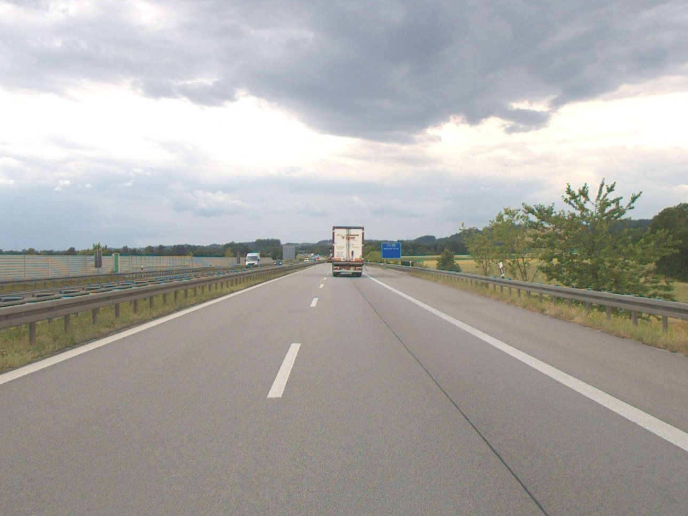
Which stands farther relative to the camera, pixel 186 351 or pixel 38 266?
pixel 38 266

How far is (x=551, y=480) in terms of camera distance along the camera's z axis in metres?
5.97

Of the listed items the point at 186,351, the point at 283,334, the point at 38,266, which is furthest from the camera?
the point at 38,266

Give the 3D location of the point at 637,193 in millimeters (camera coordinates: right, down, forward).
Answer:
(13204, -2761, 38540)

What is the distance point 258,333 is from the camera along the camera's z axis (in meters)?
17.3

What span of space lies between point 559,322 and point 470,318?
256cm

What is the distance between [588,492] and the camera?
5.67 metres

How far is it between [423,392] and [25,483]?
5084mm

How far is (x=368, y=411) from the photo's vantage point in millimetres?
8637

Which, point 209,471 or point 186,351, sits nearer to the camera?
point 209,471

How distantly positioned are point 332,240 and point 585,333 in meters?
52.0

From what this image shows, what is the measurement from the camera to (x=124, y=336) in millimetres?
16474

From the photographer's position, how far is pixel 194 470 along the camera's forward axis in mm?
6162

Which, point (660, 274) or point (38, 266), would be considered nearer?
point (660, 274)

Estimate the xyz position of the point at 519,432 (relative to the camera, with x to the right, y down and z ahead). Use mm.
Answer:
(1559, 1472, 7603)

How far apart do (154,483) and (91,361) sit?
7.19m

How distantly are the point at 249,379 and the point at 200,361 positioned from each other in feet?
6.39

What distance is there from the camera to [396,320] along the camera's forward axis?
2105 cm

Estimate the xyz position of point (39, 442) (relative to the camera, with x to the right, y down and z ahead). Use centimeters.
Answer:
(-251, 145, 708)

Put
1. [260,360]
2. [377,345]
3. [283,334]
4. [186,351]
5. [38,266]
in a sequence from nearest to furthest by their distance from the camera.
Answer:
1. [260,360]
2. [186,351]
3. [377,345]
4. [283,334]
5. [38,266]

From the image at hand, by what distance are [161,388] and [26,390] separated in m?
1.51

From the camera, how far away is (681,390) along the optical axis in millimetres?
10151

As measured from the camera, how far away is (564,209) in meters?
40.4
